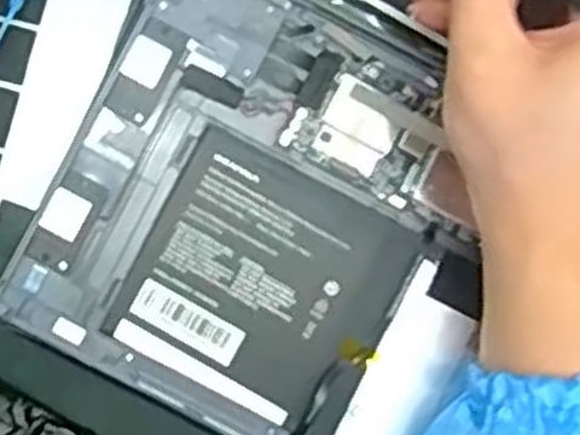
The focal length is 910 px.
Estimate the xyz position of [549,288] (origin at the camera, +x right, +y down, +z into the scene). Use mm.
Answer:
(82, 22, 317)

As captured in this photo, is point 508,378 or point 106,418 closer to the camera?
point 508,378

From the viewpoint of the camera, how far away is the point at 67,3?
0.37 meters

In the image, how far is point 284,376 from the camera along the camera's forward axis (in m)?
0.36

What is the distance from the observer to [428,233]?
1.215ft

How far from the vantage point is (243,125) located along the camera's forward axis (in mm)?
358

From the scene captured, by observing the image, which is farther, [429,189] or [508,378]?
[429,189]

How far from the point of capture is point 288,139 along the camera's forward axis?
1.182 feet

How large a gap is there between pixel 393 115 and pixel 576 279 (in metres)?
0.10

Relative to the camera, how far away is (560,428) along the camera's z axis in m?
0.31

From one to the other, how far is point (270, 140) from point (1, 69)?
11.5 cm

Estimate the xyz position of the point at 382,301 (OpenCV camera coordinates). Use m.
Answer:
(0.034, 0.032, 0.366)

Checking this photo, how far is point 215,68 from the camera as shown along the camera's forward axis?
13.94 inches

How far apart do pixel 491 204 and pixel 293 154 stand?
0.08 meters

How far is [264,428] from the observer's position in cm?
35.6

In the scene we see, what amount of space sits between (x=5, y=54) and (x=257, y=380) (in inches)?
6.55

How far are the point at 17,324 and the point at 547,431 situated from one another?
18.6 cm

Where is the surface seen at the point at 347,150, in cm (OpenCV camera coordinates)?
(2.1, -2.7, 36.5)

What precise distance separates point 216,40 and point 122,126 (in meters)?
0.05

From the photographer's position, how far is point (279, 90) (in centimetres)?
36.0
